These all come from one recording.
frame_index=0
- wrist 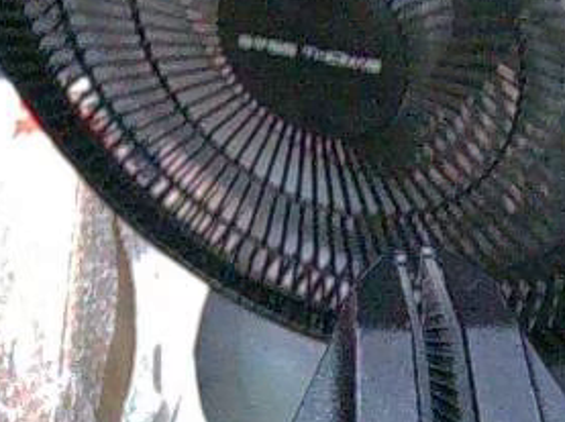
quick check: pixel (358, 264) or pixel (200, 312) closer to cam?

pixel (358, 264)

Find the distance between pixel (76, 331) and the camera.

566 mm

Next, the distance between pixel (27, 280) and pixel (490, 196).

360 mm

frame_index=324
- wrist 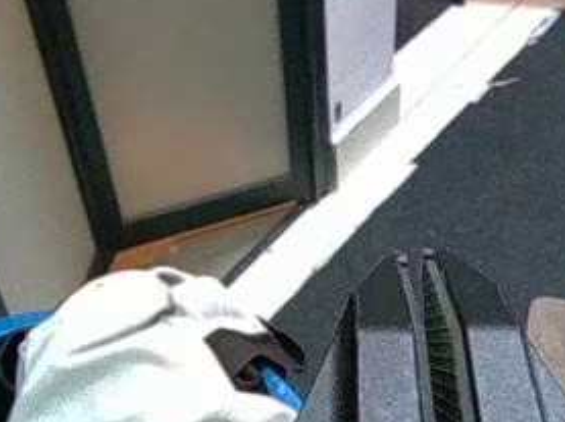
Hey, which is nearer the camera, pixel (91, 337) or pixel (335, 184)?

pixel (91, 337)

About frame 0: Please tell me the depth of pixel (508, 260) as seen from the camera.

341 mm

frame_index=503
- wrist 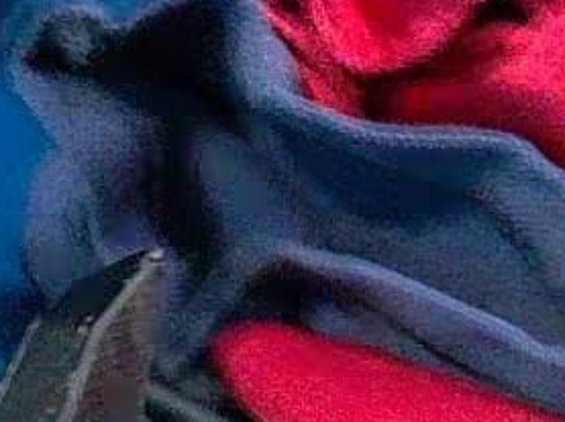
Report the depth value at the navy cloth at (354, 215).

142 mm

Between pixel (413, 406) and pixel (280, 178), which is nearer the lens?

pixel (413, 406)

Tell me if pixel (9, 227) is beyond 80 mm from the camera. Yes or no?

yes

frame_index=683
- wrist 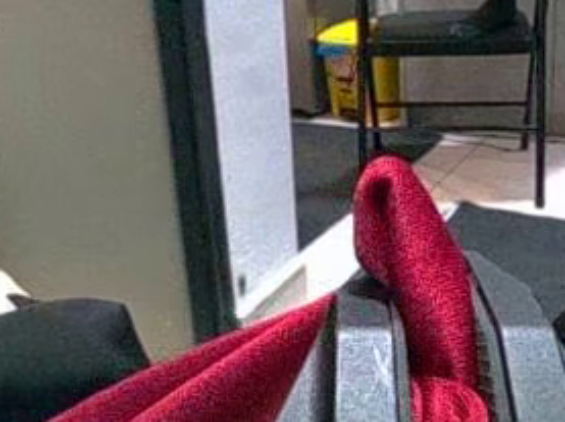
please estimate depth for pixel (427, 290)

91 mm

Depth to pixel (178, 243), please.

1179 mm

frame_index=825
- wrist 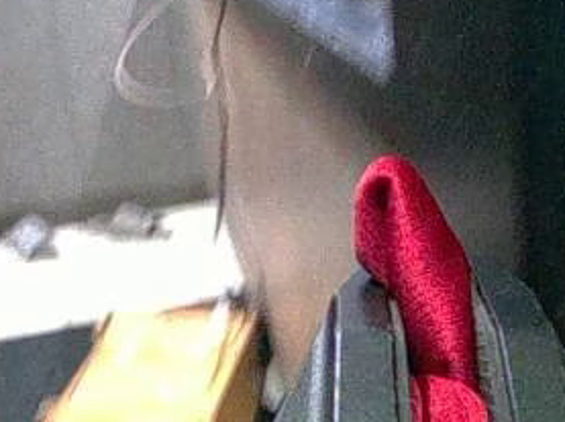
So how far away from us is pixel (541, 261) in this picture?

186 mm

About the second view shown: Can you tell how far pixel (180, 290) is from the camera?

428 mm

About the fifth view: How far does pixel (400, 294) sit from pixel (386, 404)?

17 mm

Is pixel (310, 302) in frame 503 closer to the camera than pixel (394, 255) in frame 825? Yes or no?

no

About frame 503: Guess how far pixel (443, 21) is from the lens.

158 mm

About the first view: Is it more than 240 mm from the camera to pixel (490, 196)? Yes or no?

yes

